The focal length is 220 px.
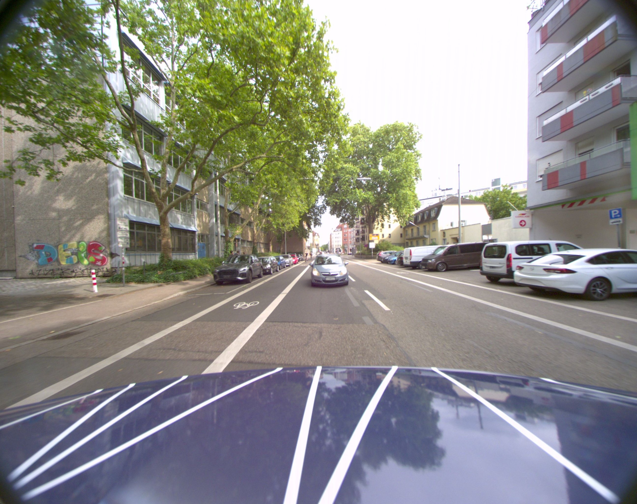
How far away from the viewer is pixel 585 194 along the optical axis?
1215 cm

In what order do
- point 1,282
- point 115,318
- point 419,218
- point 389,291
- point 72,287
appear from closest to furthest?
point 115,318 < point 389,291 < point 72,287 < point 1,282 < point 419,218

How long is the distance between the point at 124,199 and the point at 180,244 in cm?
649

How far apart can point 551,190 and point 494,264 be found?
307 inches

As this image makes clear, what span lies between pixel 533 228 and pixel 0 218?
34.7m

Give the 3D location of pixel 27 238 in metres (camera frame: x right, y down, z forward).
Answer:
(-18.42, -1.03, 14.09)

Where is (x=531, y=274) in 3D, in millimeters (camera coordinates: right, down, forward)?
(6830, 625, 7213)

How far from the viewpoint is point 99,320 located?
6.51m

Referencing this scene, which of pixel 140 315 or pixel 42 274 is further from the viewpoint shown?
pixel 42 274

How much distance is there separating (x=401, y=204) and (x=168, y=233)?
38398 millimetres

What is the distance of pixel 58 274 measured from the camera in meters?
14.1

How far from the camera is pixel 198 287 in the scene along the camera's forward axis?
11.6 meters

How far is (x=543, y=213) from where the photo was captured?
49.6ft

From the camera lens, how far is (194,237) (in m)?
22.9

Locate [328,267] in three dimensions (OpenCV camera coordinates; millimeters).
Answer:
(407, 642, 10895)

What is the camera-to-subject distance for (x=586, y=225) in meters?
15.1

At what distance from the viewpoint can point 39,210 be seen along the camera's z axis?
1406cm

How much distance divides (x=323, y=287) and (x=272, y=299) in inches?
87.7

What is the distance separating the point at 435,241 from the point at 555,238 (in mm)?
32610

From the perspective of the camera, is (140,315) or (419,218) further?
(419,218)

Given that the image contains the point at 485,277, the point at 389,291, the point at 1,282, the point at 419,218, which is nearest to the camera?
the point at 389,291

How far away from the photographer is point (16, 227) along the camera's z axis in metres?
14.1

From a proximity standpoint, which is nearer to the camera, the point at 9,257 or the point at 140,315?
the point at 140,315
